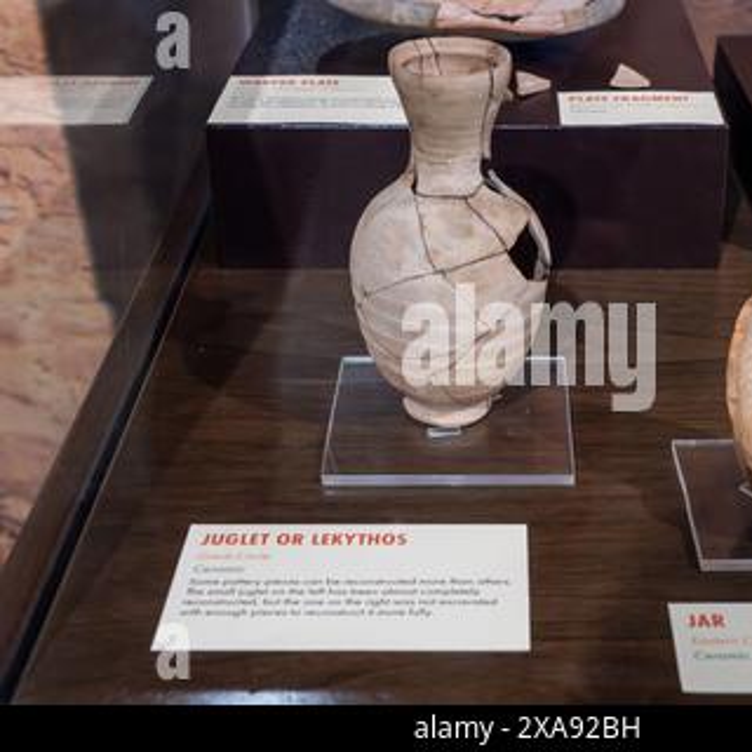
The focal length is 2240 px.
- How broad is the reconstructed pottery vessel located at (450, 240)? Reply in plain English.
- I'd put it at 0.076 m.
- Give me the direct distance from the reconstructed pottery vessel located at (450, 240) to the white museum label card located at (346, 586). Reply in plain English.
- 0.143 m or so.
- How long is the reconstructed pottery vessel located at (450, 240), measured along its longest visible side? Reply in plain English.
- 0.155 m end to end.
- Could you tell me how long the white museum label card located at (346, 586) is in the real world? Reply in plain English.
- It's 0.137 m long.
- What's the camera's distance to the white museum label card located at (346, 586)? Reply in plain English.
- Around 0.871 m.
